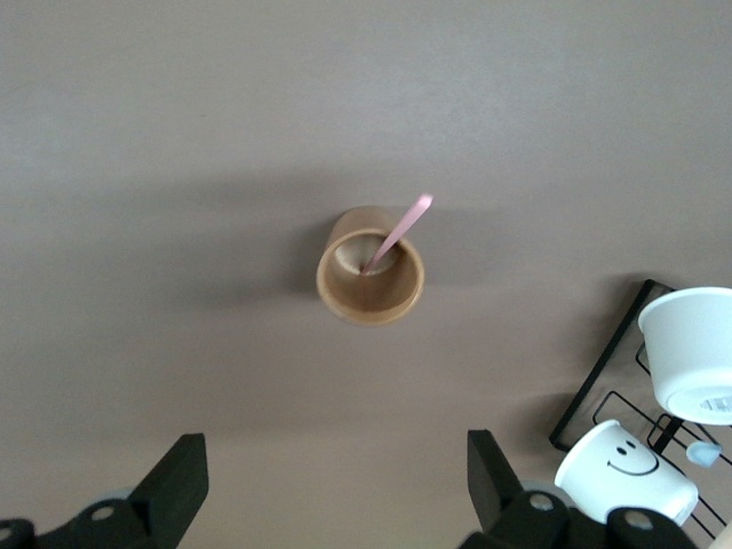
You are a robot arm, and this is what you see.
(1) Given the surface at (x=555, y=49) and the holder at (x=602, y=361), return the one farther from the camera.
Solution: The holder at (x=602, y=361)
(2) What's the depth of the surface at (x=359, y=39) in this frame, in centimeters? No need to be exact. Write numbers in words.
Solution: Forty-one centimetres
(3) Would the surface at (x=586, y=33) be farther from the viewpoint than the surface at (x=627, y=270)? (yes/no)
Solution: No
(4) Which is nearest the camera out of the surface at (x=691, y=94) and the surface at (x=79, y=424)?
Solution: The surface at (x=691, y=94)
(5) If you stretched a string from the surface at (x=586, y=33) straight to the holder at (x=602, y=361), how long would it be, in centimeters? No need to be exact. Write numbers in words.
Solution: Thirty-five centimetres
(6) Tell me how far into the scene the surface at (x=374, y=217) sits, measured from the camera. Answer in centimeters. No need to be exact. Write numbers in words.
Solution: Thirty-nine centimetres
